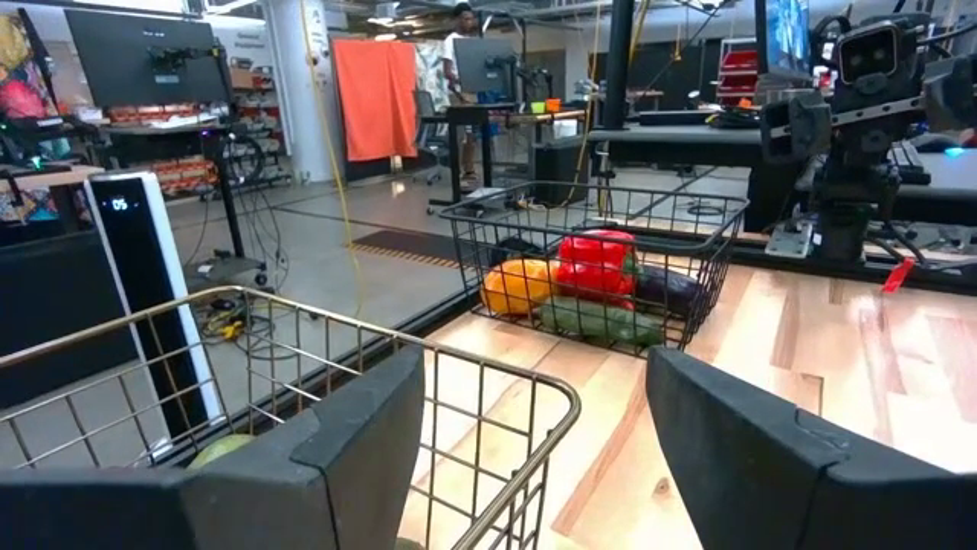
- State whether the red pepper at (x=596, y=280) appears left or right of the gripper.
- Aligning the TCP with the red pepper at (x=596, y=280) requires a shift to the right.
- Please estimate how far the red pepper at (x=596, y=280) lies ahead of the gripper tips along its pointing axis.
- The forward offset of the red pepper at (x=596, y=280) from the gripper's fingertips along the gripper's axis is 39.9 centimeters.
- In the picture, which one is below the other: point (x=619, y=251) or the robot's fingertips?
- In the picture, the robot's fingertips are below point (x=619, y=251).
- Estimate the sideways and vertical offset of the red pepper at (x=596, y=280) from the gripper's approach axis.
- The sideways and vertical offset from the gripper's axis to the red pepper at (x=596, y=280) is 9.8 centimeters right and 12.5 centimeters down.
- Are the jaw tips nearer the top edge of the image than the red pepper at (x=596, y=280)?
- No.
